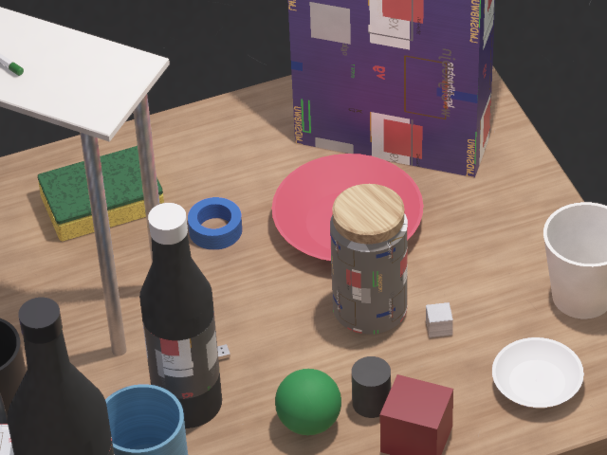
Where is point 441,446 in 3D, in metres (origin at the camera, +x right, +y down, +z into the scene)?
(0.116, 0.185, 1.871)

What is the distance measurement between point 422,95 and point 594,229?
20.6cm

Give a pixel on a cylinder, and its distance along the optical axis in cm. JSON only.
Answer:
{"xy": [370, 386], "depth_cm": 187.9}

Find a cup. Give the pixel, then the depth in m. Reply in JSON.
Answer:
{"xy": [578, 259], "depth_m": 2.001}

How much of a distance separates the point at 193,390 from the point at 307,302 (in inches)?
6.96

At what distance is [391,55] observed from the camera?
2026 millimetres

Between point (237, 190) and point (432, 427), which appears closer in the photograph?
point (432, 427)

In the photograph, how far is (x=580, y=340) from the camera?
77.23 inches

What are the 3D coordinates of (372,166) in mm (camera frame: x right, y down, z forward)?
(65, -58, 2094)

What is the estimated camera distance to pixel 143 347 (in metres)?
1.97

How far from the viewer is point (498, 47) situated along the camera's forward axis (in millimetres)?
3393

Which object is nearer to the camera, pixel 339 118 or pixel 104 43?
pixel 104 43

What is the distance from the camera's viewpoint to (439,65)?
2017 millimetres

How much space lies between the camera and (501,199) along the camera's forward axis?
2086 millimetres

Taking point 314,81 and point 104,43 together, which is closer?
point 104,43

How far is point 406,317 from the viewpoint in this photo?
198.8 centimetres

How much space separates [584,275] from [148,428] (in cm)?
39.9

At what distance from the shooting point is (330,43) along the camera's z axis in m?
2.04

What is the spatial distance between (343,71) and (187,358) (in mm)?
359
